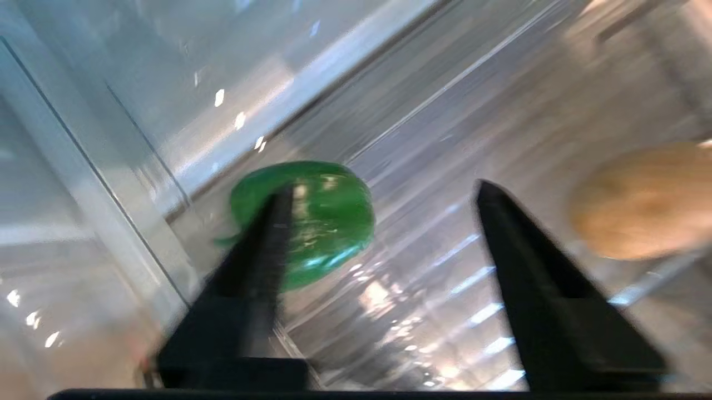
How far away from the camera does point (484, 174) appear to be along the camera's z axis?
26.0 centimetres

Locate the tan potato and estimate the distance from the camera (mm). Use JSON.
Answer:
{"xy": [640, 200], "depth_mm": 207}

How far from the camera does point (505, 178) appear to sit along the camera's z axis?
25.7 centimetres

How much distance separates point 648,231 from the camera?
206mm

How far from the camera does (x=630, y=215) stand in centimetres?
20.9

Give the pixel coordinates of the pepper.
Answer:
(329, 216)

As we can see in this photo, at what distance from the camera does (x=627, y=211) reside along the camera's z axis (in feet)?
0.687

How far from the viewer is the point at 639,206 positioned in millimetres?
207
